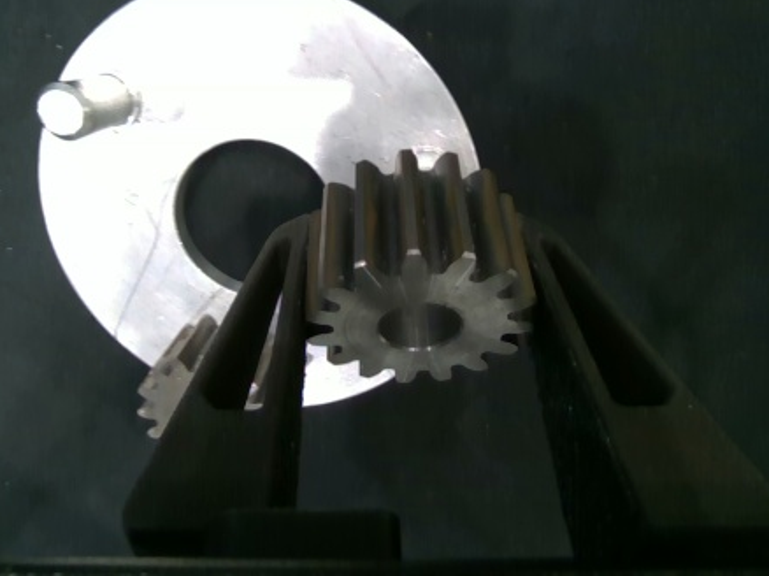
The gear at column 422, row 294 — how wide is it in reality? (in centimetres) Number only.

3.7

